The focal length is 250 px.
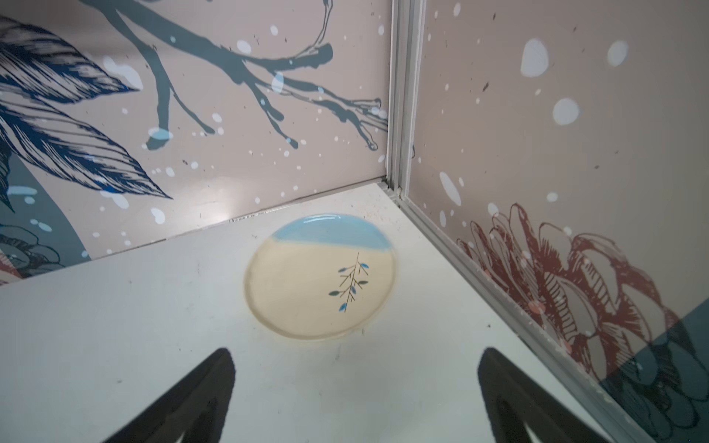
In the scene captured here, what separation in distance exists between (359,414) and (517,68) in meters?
0.373

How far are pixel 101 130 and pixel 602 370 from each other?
71.1 cm

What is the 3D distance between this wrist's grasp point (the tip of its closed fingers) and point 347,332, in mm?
197

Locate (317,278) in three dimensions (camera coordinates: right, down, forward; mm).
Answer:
(-51, 76, 336)

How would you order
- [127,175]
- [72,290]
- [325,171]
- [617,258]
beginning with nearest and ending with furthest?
[617,258], [72,290], [127,175], [325,171]

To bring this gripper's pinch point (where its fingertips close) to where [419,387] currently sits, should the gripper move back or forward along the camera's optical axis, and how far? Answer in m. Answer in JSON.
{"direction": "forward", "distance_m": 0.149}

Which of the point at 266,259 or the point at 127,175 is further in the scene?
the point at 127,175

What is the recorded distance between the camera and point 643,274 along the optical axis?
22.4 centimetres

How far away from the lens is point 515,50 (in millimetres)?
274

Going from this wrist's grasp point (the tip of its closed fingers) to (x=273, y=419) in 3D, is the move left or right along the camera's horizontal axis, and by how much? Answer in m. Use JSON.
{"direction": "left", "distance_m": 0.076}

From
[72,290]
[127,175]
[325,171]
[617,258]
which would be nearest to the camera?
[617,258]

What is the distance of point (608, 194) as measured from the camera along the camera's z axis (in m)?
0.232

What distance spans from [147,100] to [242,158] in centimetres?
14.8

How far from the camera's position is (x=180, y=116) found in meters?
0.395

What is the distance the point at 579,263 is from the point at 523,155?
0.126m

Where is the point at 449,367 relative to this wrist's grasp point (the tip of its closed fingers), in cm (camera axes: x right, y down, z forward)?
(9.6, 9.3, 16.1)

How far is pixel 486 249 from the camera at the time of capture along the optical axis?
0.390 meters

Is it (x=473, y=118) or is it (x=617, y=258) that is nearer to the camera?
(x=617, y=258)

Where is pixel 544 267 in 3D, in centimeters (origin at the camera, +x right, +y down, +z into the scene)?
(23.5, 5.6, 30.9)

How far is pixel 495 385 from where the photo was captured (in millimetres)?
85

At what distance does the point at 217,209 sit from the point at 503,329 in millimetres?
494

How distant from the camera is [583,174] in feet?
0.806

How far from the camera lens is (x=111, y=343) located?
11.30 inches

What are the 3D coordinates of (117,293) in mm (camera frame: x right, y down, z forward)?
(-327, 95, 340)

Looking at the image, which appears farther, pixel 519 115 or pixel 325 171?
pixel 325 171

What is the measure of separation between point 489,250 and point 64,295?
611 mm

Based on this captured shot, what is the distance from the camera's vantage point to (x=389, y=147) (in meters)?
0.533
